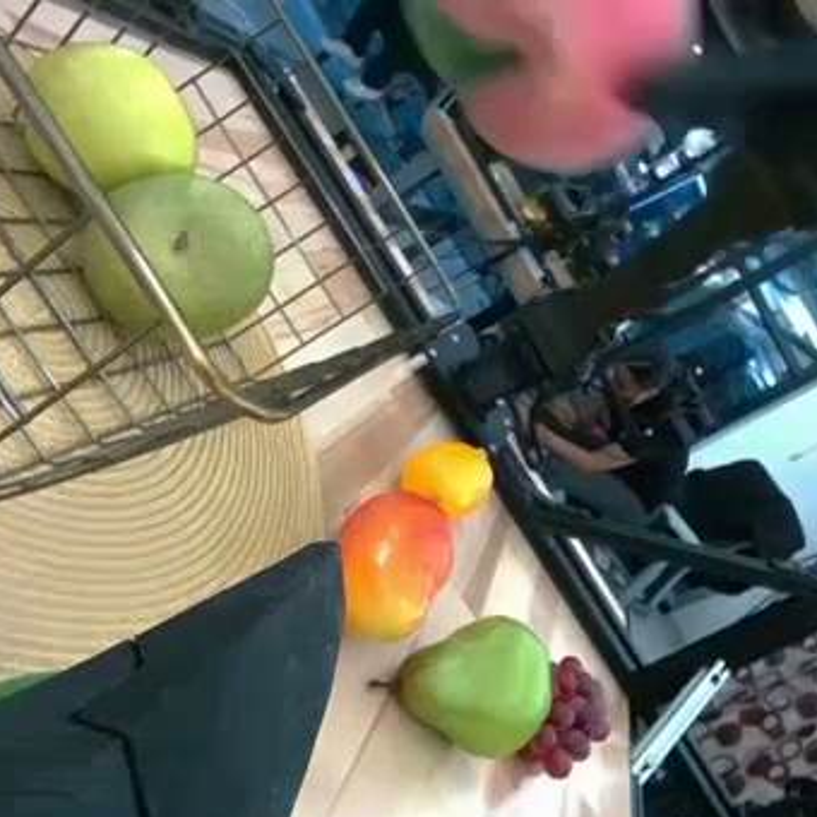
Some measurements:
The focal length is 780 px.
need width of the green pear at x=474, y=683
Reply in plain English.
The green pear at x=474, y=683 has a width of 7.2 cm.
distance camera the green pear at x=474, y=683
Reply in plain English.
The green pear at x=474, y=683 appears at a camera distance of 41.6 cm.
